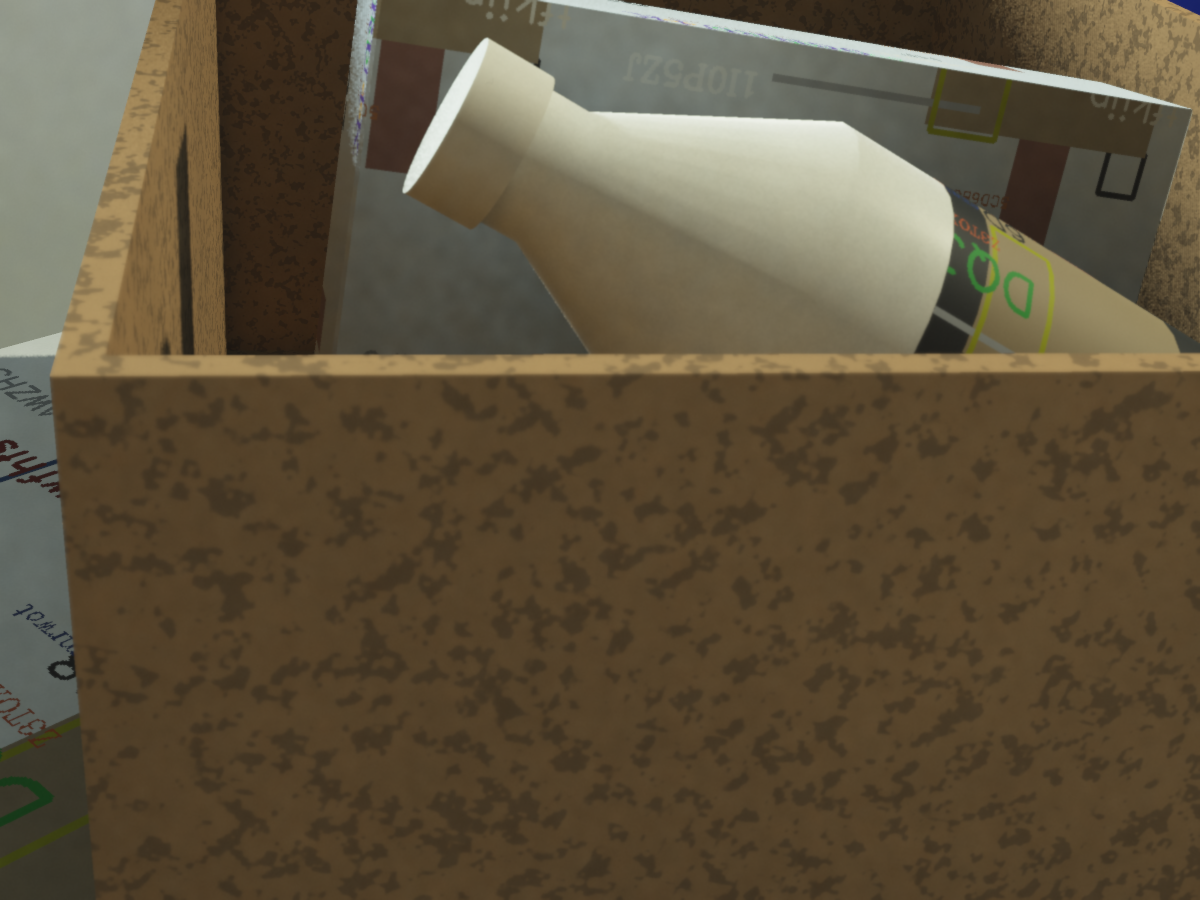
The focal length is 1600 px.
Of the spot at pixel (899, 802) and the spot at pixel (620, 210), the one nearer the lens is the spot at pixel (899, 802).
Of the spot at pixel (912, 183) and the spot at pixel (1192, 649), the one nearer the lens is the spot at pixel (1192, 649).
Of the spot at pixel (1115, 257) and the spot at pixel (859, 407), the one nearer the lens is the spot at pixel (859, 407).
